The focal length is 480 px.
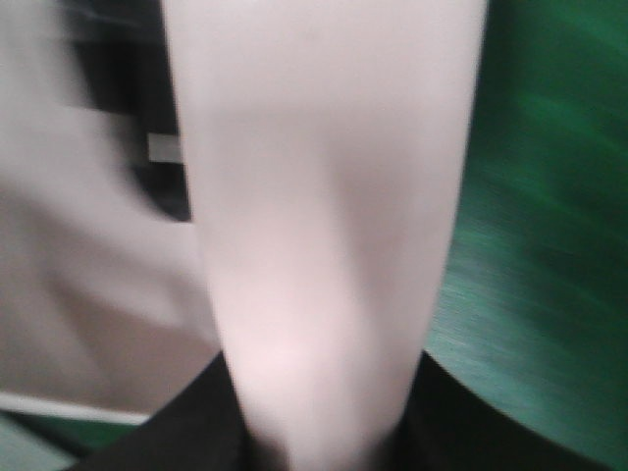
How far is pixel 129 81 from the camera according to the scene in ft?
0.430

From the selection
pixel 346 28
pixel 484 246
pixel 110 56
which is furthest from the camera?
pixel 484 246

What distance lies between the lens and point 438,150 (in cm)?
7.2

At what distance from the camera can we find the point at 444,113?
70 mm

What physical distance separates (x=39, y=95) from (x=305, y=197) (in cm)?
13.7

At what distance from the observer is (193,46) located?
6.4cm

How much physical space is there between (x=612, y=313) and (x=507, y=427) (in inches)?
4.39

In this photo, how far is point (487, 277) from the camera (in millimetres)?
162

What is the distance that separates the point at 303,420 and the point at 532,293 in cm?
11.2

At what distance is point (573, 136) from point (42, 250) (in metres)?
0.192

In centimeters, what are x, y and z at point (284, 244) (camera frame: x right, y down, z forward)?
(-0.5, 0.4, 7.2)

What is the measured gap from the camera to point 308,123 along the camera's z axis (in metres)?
0.066

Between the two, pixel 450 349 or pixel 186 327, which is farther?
pixel 186 327

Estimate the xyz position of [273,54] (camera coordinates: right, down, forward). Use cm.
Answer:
(-0.5, -2.1, 6.2)

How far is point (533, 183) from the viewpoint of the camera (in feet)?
0.491

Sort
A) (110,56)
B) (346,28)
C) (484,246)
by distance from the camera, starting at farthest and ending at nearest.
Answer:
(484,246) > (110,56) > (346,28)

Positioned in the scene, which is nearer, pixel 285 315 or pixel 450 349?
pixel 285 315

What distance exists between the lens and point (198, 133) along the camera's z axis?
0.226ft

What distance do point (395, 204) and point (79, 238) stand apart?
6.09 inches

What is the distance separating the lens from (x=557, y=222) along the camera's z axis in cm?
15.3

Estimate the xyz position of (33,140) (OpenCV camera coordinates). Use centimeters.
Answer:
(-10.0, -2.8, 17.2)

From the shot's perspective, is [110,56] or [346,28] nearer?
[346,28]

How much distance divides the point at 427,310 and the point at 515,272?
92 millimetres
